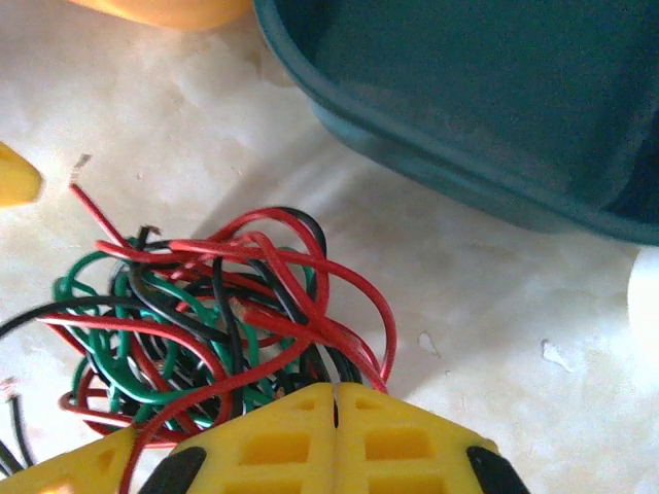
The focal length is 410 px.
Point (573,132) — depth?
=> About 16.9 centimeters
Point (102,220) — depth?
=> About 16.3 centimeters
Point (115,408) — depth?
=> About 12.6 centimeters
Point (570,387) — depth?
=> About 16.5 centimeters
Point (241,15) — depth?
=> About 17.4 centimeters
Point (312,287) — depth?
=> About 13.0 centimeters
